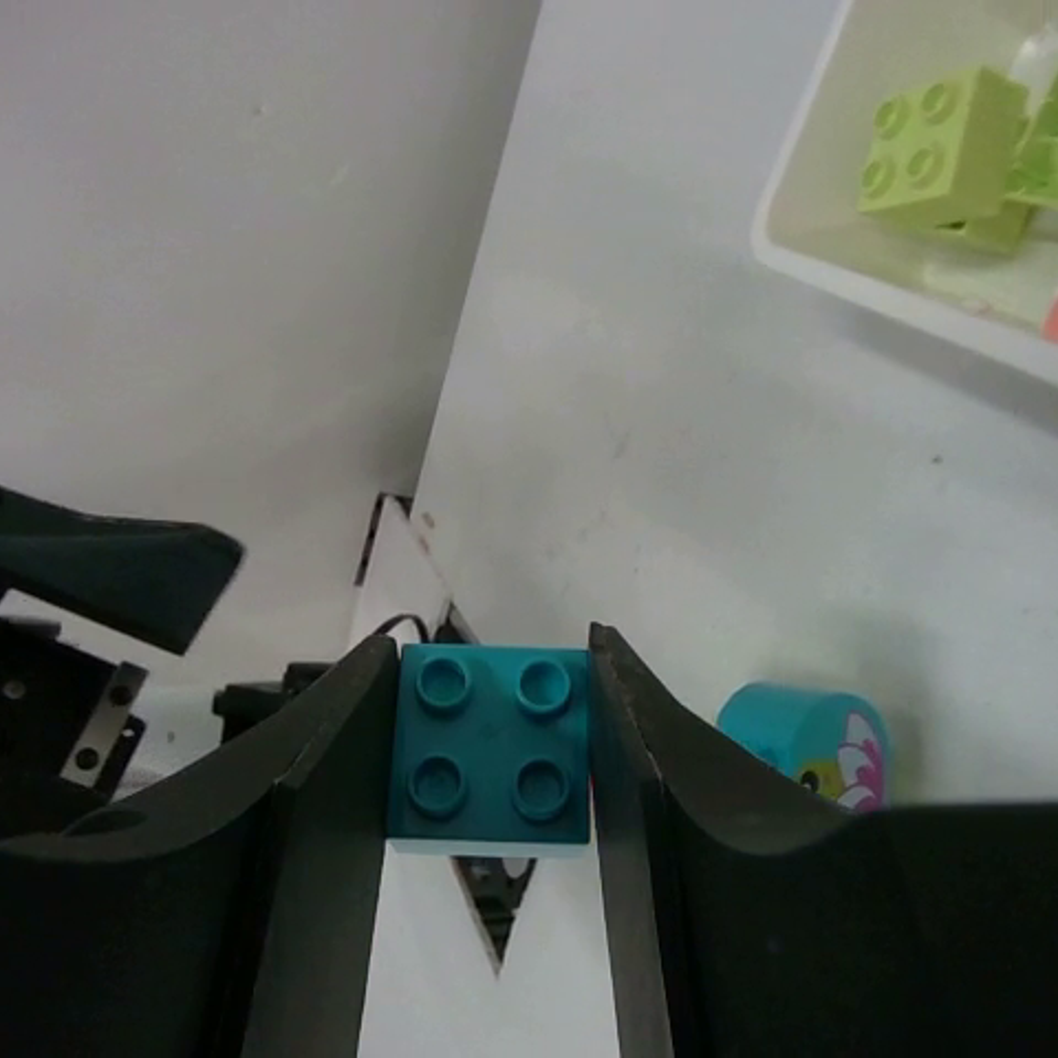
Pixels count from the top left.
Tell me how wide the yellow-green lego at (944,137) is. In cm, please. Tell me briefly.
Something like 3.4cm.
